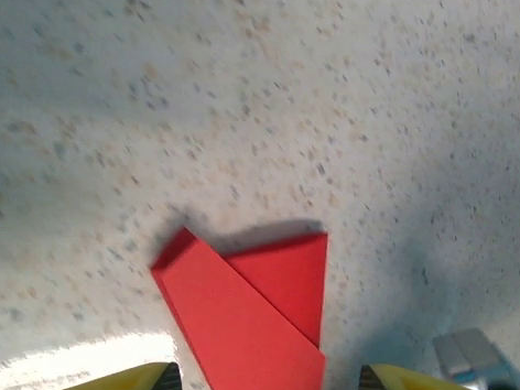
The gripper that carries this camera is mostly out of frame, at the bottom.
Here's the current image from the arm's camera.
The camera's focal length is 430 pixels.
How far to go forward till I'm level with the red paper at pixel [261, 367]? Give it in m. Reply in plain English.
The axial distance from the jaws to the red paper at pixel [261, 367] is 0.064 m.
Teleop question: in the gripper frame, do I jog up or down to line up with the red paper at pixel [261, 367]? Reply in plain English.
To aim directly at the red paper at pixel [261, 367], the end effector must shift, in its own frame, down.
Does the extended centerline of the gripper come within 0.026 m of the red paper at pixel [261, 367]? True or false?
false
